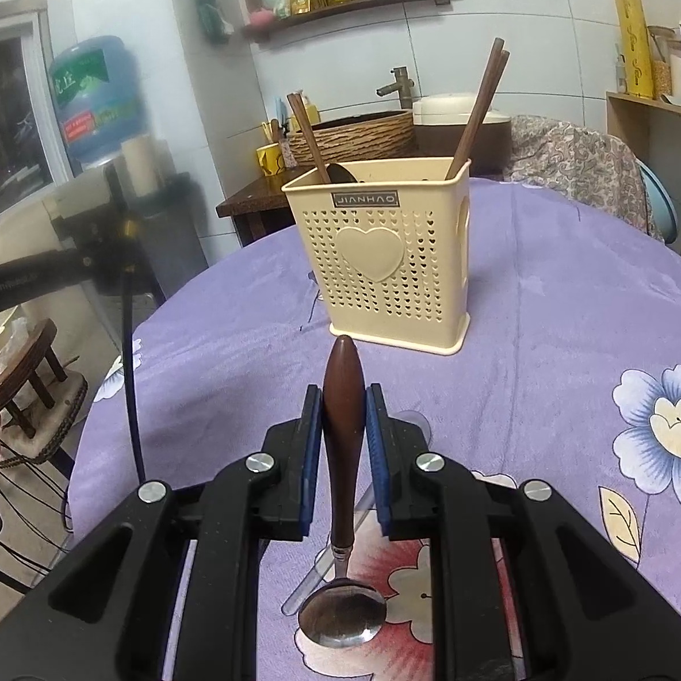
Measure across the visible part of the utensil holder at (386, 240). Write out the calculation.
Actual size ~ 16.7 cm
Edge pixels: (375, 161), (376, 342)
Size in pixels = sqrt((376 - 375)**2 + (342 - 161)**2) = 181 px
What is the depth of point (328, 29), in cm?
96.5
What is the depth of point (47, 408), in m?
0.493
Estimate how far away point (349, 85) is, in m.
1.081
